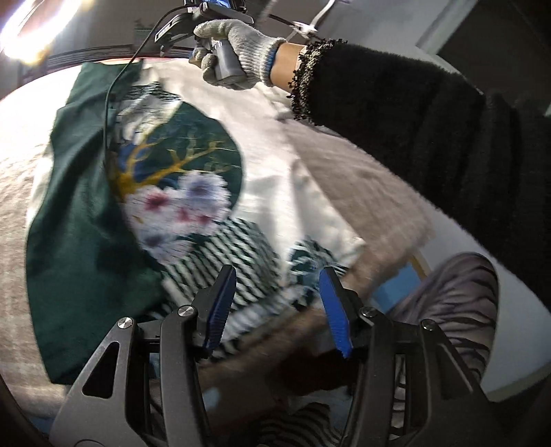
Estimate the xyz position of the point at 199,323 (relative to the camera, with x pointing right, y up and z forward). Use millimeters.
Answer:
(-30, -40, 71)

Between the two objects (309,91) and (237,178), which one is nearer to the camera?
(309,91)

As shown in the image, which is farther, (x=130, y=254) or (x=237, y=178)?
(x=237, y=178)

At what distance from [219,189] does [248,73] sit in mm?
155

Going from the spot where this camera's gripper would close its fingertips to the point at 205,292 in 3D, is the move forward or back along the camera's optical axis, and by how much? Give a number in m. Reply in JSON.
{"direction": "back", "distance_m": 0.041}

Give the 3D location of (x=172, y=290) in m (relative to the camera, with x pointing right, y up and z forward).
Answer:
(-0.077, -0.052, 0.136)

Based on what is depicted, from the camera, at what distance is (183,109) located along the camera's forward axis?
0.854 ft

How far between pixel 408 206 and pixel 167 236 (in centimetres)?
55.7

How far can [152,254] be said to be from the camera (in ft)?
0.467

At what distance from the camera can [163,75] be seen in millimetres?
303

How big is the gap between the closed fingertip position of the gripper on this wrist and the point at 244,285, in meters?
0.048

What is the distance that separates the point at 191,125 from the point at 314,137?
25.4cm

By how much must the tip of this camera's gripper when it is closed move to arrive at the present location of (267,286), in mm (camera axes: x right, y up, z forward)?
(-7, -23, 44)

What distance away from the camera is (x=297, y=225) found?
22.8cm

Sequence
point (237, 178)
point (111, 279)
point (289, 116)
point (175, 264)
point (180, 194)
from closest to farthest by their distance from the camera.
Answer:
point (111, 279)
point (175, 264)
point (180, 194)
point (237, 178)
point (289, 116)

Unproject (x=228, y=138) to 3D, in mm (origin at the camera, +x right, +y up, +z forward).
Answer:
(-65, 111, 269)

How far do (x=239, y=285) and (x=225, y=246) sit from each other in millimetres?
36

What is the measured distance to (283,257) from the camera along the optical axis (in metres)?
0.200

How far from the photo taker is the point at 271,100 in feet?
1.368

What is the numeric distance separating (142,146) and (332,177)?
0.287m

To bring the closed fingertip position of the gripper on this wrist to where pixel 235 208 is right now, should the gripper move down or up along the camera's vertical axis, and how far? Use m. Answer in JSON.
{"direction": "up", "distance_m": 0.046}

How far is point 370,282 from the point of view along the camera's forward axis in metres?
0.238

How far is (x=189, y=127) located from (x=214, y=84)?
7.0 cm

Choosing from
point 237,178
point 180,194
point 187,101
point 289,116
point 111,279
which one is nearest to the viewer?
point 111,279

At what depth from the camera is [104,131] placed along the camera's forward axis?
16.6 centimetres

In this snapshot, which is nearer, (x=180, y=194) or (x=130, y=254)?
(x=130, y=254)

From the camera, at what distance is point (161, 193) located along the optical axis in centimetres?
17.5
